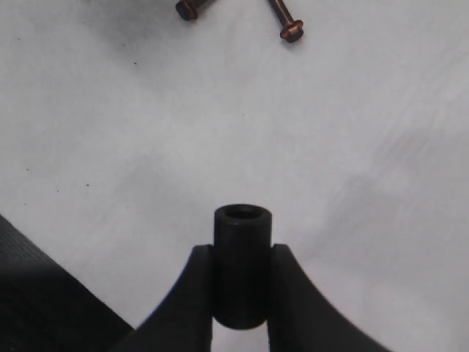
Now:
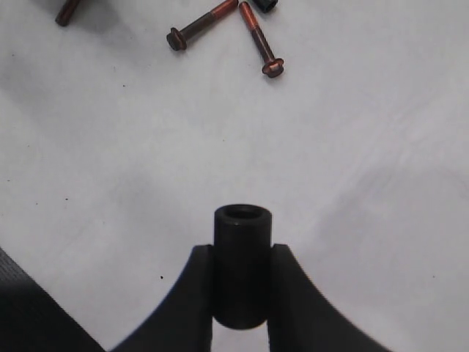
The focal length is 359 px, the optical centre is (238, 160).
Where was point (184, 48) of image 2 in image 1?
[195, 17]
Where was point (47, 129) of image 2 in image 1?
[61, 114]
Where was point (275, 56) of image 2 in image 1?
[294, 18]
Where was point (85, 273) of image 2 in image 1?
[112, 258]
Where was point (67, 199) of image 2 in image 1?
[87, 185]
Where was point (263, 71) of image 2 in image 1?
[281, 36]
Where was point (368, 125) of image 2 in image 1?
[398, 87]
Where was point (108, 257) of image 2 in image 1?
[134, 241]
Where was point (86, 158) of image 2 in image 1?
[102, 141]
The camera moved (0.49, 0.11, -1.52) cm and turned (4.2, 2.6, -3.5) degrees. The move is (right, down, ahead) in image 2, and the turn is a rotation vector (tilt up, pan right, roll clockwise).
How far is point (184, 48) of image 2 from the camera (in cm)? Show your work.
Match in image 1: (195, 17)
Lens distortion: small
Corrected for the turn = (195, 17) rotated by (-4.2, -2.6, 3.5) degrees = (188, 43)
Disparity in y = 43 − 48 = -5 px, too small to triangulate
Depth by eye ≈ 31.5 cm
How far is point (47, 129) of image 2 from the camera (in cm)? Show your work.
Match in image 1: (61, 114)
Lens distortion: small
Corrected for the turn = (61, 114) rotated by (-4.2, -2.6, 3.5) degrees = (44, 128)
Disparity in x = 44 − 47 = -3 px, too small to triangulate
Depth by eye ≈ 30.4 cm
